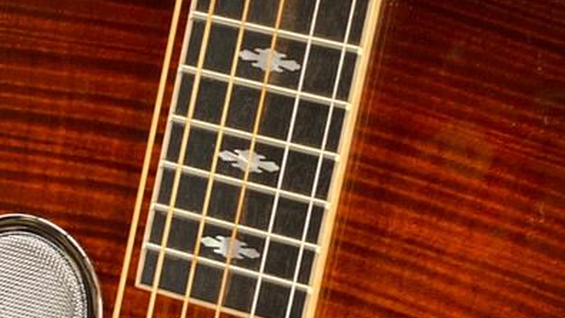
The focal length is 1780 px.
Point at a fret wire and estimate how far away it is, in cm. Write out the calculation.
Location: (227, 226)
Endpoints: (151, 207), (318, 245)
Apparent span = sqrt((318 - 151)**2 + (245 - 207)**2) = 171 px
True span ~ 6.0 cm
Distance = focal length * true span / apparent span = 1780 * 6.0 / 171 = 62.5 cm
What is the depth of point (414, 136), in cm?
60.4
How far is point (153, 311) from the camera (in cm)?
63.5
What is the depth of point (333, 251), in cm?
61.5
